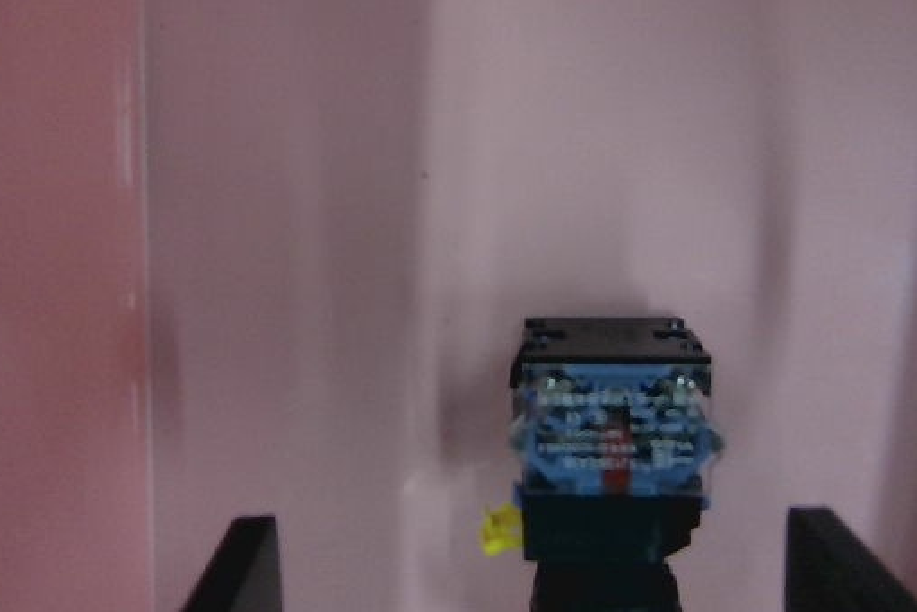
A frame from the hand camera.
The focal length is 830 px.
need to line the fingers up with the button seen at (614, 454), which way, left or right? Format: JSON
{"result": "right"}

